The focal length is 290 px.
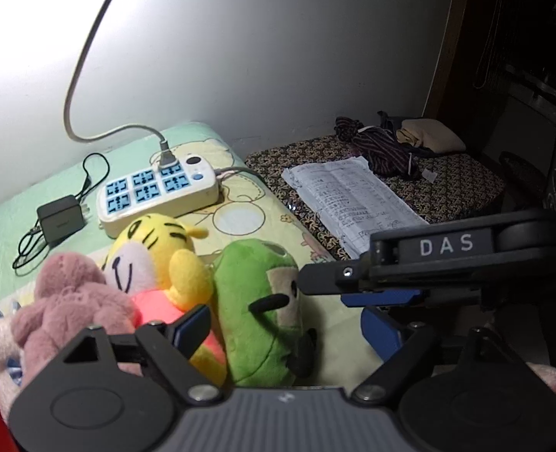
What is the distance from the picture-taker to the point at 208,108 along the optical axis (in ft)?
1.869

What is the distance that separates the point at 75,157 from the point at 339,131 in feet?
2.212

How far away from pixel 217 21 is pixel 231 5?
46mm

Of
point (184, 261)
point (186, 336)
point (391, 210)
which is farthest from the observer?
point (391, 210)

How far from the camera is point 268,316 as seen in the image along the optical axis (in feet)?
0.624

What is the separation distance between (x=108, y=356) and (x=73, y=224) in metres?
0.343

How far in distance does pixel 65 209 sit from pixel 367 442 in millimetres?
403

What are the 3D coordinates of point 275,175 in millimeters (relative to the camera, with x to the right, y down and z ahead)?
(-6, -116, 648)

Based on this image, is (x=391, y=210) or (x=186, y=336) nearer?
(x=186, y=336)

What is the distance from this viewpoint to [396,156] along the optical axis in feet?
2.174

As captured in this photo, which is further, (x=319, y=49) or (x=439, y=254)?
(x=319, y=49)

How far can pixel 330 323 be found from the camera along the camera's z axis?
26.1cm

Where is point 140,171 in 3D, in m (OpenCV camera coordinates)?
(-0.200, -0.080, 0.376)

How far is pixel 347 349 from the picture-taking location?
242mm

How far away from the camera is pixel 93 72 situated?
0.376 m

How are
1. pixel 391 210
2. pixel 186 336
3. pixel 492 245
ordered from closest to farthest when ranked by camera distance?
pixel 492 245 → pixel 186 336 → pixel 391 210

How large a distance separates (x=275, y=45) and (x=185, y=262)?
0.560 metres

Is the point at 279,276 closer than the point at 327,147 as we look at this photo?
Yes

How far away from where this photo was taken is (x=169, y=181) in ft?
1.180

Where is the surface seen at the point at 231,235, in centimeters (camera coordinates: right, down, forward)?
(-5.6, 1.1, 34.0)

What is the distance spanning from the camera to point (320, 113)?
0.752m

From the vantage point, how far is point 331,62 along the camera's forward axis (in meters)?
0.657

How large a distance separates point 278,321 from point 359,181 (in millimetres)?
506
